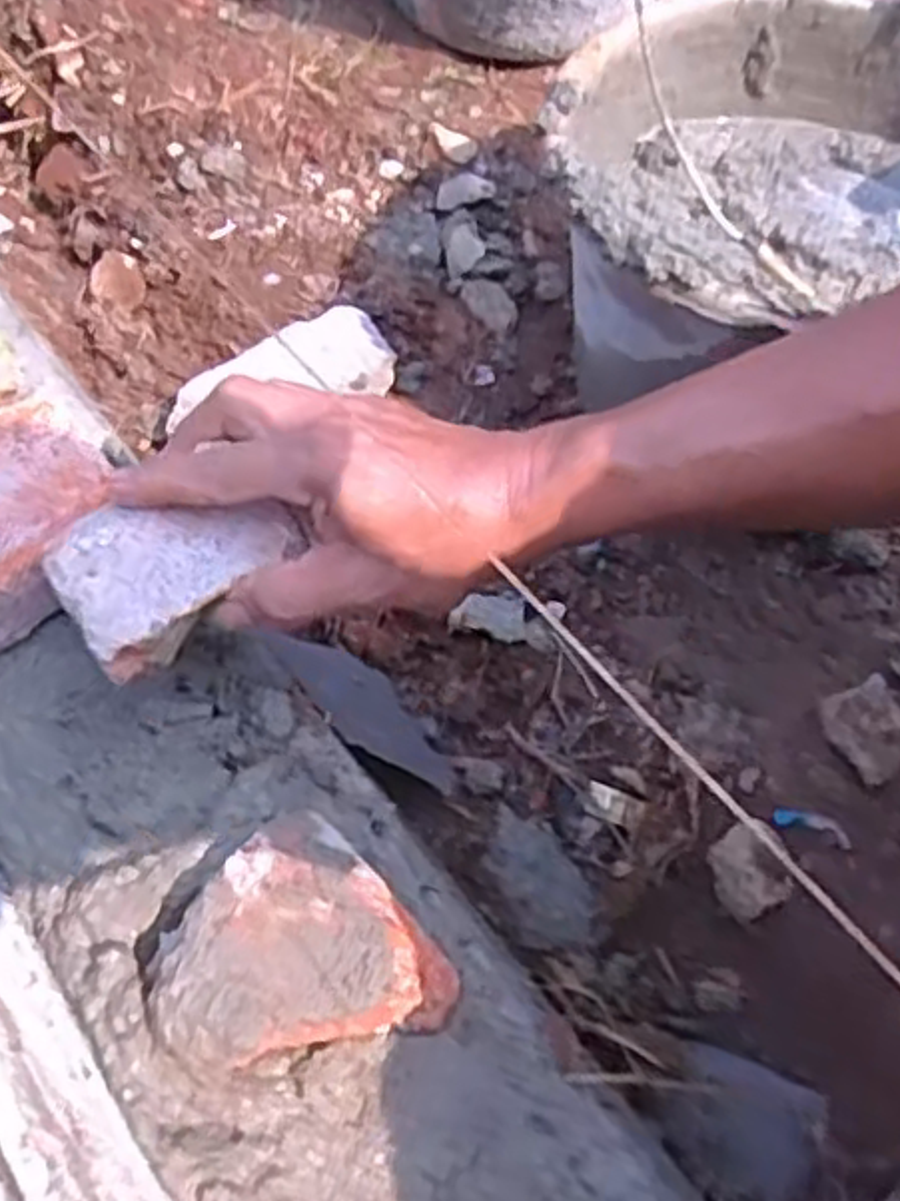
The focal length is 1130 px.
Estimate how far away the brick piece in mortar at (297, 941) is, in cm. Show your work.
Opposite edges: (153, 1030), (454, 966)
Actual size ≈ 10.6 cm
Size in the image = √((454 − 153)² + (1030 − 966)²) = 308 px
Depth = focal length × actual size / size in the image = 1130 × 10.6 / 308 = 38.9 cm
